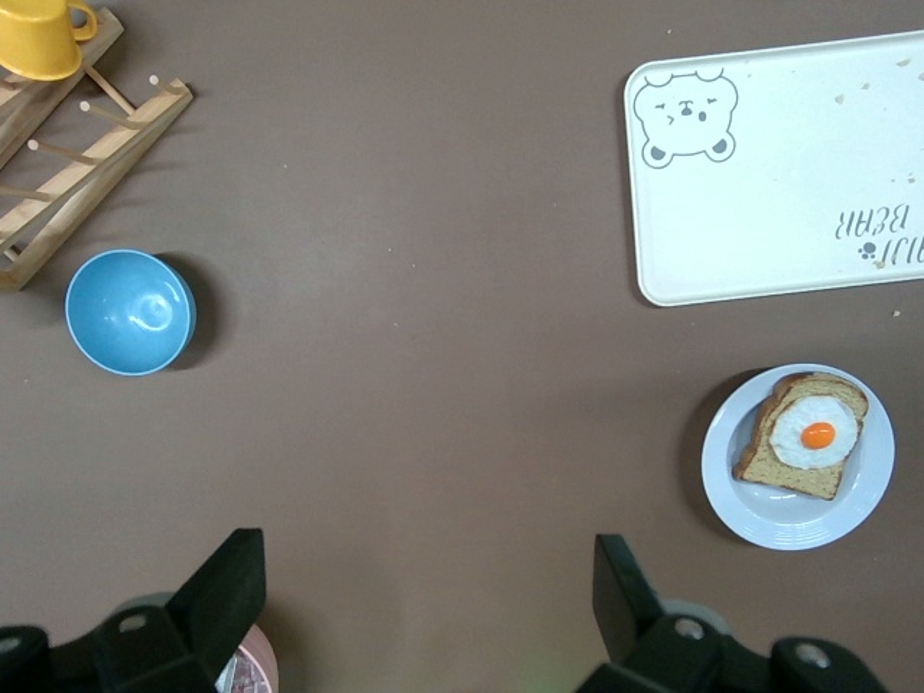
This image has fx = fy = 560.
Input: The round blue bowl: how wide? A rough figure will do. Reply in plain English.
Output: Something like 5 in.
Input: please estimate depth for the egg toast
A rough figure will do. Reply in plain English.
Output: That's 24 in.
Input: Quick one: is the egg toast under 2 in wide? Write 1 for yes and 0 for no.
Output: 0
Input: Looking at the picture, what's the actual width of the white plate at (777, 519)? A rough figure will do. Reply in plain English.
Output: My estimate is 8 in.
